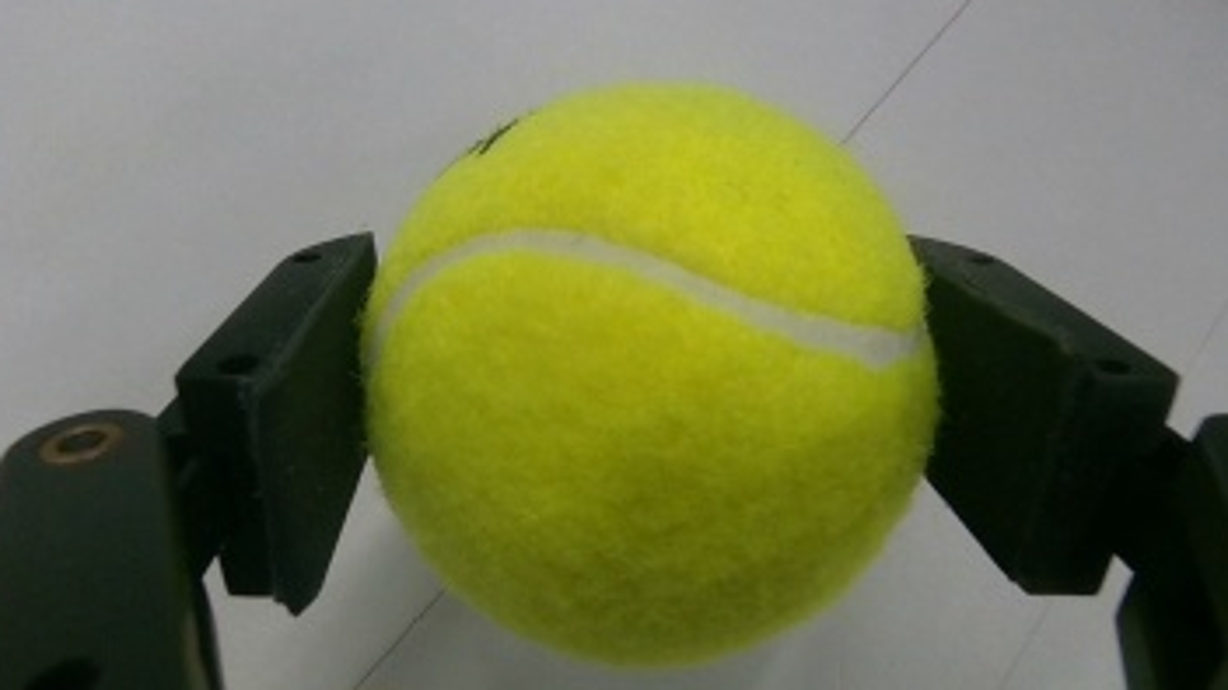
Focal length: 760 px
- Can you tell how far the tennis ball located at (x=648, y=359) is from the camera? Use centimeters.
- 7.4 cm or so.
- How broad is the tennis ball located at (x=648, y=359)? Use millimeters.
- It's about 65 mm across.
